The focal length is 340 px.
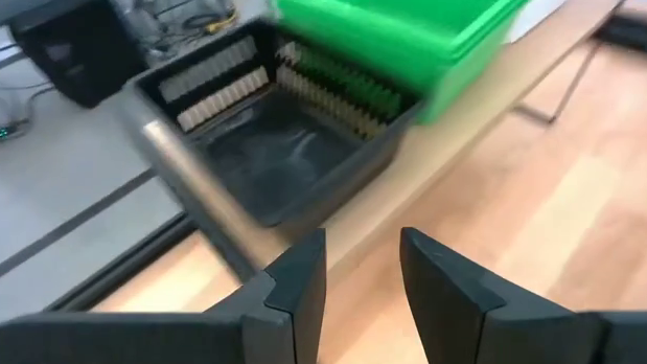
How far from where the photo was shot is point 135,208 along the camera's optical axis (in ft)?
5.08

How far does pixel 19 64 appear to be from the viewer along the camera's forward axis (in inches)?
95.43

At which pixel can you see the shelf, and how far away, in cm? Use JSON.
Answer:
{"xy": [484, 109], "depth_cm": 24.2}

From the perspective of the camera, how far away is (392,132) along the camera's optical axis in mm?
172

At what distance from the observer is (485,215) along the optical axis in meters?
0.35

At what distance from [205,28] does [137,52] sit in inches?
21.45

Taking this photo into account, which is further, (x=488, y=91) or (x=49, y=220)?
(x=49, y=220)

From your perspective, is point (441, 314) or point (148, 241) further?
point (148, 241)

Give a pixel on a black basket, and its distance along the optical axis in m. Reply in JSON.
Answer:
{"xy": [267, 151], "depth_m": 0.242}

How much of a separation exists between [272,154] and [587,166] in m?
0.37

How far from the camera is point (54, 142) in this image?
1.93m

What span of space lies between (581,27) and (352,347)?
0.35 metres

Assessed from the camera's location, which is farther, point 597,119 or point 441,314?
point 597,119

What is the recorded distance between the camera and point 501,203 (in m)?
0.36

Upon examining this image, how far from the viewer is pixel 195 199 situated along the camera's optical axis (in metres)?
0.22

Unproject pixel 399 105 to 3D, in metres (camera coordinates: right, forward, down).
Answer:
(0.047, 0.206, -0.047)

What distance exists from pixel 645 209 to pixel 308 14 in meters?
0.39

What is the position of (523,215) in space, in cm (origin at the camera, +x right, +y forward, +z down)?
(21.1, 35.0, 3.6)

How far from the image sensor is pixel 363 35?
0.20 metres
